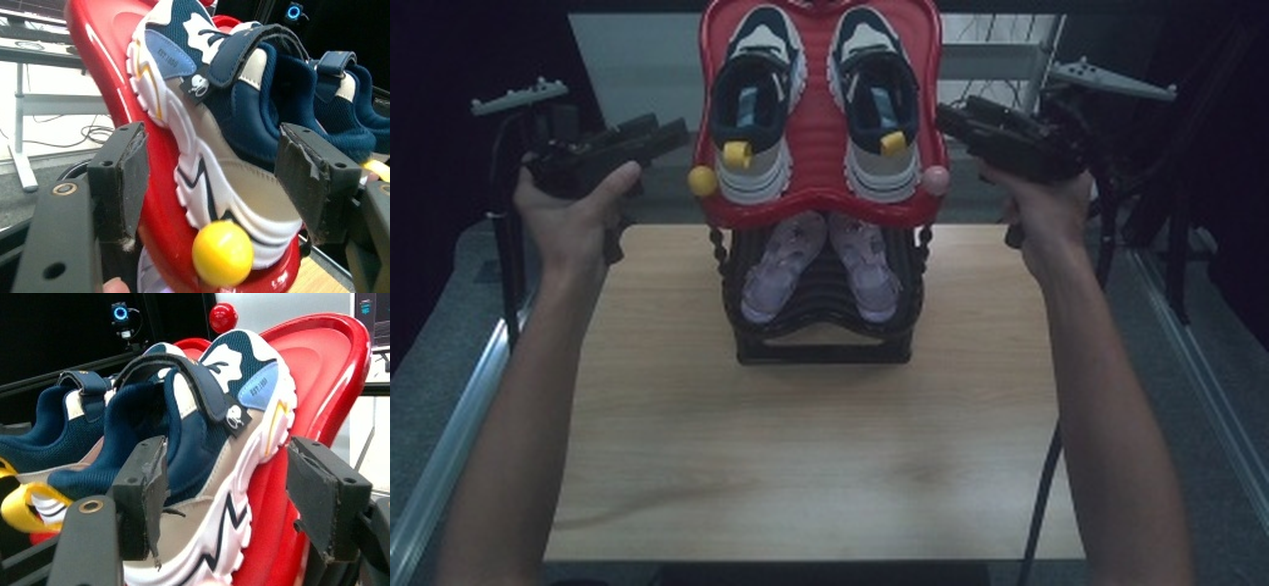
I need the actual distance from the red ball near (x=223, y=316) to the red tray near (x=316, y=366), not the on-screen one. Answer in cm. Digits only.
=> 12.0
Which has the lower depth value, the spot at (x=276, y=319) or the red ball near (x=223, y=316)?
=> red ball near (x=223, y=316)
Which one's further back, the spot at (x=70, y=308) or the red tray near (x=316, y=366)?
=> spot at (x=70, y=308)
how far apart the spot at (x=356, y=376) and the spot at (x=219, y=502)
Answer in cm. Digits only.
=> 13.8
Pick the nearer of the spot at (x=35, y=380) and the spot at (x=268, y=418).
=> spot at (x=268, y=418)
